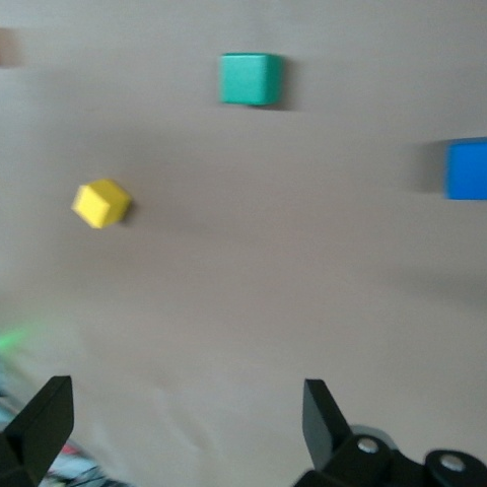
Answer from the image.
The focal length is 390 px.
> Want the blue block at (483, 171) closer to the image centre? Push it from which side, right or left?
right
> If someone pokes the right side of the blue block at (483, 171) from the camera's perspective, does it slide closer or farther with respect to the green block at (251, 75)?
closer
